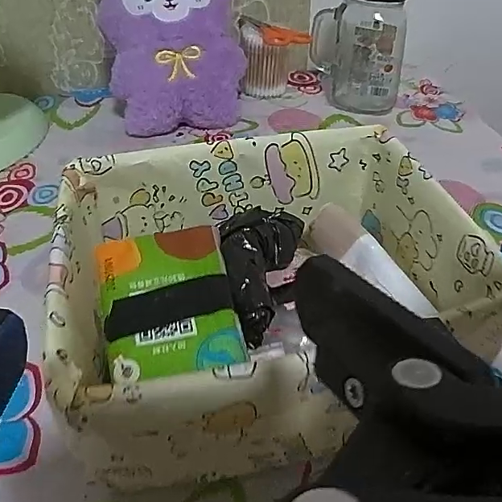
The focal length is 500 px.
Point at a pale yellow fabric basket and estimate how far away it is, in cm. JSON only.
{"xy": [240, 419], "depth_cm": 16.3}
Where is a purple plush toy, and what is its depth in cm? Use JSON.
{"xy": [164, 6], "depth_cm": 47.1}
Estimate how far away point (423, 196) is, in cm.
24.9
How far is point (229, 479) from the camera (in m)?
0.211
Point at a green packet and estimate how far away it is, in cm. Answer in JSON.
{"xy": [168, 318], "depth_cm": 18.8}
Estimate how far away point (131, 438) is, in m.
0.158
